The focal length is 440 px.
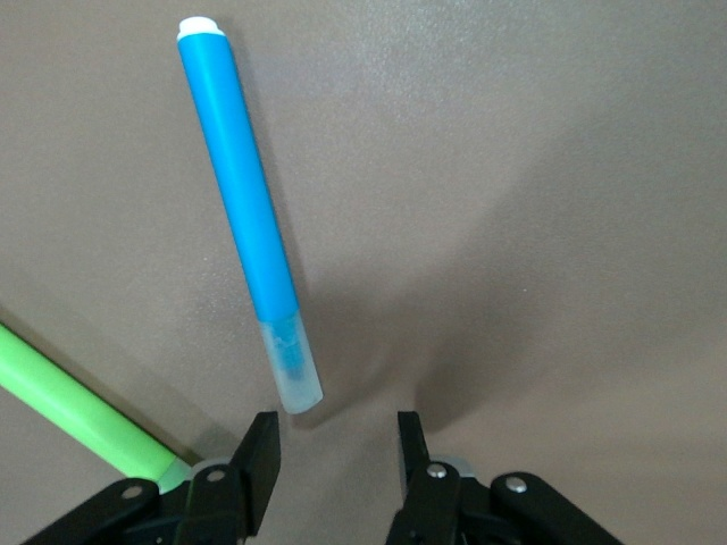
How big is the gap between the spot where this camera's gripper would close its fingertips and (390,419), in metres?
0.02

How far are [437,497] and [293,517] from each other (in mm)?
98

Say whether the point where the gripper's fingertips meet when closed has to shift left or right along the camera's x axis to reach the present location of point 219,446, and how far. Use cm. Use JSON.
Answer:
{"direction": "left", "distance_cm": 4.7}

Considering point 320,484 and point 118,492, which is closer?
point 118,492

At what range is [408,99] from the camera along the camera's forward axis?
143 mm

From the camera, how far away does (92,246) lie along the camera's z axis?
6.26 inches

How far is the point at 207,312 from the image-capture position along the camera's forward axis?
0.16 metres

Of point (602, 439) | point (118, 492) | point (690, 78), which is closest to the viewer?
point (118, 492)

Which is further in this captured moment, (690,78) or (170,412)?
(170,412)

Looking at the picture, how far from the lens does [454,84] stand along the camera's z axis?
141 mm

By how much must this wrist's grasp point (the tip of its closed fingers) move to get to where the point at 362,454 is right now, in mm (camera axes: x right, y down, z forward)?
(10, 10, 5)

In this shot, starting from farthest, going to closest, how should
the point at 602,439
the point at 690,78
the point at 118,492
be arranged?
the point at 602,439, the point at 690,78, the point at 118,492

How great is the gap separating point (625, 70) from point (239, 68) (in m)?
0.12

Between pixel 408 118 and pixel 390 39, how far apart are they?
1.00 inches

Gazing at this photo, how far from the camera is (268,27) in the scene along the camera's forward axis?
0.14 meters

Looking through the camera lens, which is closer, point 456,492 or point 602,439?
point 456,492

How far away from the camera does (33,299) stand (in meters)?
0.16

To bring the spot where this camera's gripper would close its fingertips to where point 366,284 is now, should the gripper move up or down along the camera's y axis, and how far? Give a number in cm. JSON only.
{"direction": "up", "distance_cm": 5.6}

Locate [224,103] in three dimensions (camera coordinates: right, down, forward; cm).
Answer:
(-4.3, -5.2, 13.3)

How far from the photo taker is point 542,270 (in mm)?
151

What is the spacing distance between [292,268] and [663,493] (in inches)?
6.44

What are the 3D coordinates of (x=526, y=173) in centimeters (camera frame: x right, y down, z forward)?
(5.3, -3.4, 14.5)

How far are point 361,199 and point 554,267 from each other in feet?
0.23

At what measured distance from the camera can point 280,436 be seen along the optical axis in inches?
6.65

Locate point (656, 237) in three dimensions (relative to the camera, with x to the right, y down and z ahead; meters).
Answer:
(0.098, -0.012, 0.147)

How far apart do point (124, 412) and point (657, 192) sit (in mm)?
209

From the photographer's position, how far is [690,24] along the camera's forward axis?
0.13 metres
